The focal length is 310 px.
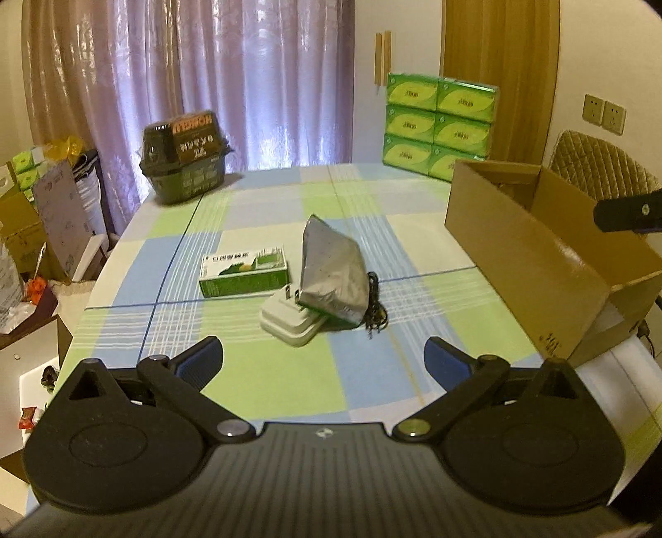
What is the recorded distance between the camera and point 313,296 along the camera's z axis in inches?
12.31

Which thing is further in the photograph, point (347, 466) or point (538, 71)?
point (538, 71)

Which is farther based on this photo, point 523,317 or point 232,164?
point 232,164

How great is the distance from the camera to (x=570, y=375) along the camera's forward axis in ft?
0.221

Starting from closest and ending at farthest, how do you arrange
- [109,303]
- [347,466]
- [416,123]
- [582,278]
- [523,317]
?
1. [347,466]
2. [582,278]
3. [523,317]
4. [109,303]
5. [416,123]

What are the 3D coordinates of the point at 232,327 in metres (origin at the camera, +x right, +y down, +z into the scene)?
(-0.106, 0.072, 0.339)

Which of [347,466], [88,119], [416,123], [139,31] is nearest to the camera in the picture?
[347,466]

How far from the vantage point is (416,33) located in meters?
0.705

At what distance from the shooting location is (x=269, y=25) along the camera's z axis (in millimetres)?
1118

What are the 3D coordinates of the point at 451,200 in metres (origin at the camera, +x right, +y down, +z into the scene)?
(0.213, -0.109, 0.481)

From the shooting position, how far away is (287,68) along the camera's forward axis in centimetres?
126.8

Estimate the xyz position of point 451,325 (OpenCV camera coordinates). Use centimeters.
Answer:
(15.0, 7.1, 34.0)

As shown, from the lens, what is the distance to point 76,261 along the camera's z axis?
3.078 feet

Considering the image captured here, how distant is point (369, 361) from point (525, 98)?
970 mm

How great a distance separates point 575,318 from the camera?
23.2cm

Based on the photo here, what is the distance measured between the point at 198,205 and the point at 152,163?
13.3 cm

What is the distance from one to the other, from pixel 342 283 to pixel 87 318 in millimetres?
353

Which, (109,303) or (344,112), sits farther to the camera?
(344,112)

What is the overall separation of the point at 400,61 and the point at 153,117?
1121 millimetres

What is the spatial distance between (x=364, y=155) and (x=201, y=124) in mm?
954

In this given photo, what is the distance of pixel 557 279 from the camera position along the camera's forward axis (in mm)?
257

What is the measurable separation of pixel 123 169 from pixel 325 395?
63.83 inches

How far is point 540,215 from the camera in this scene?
498mm
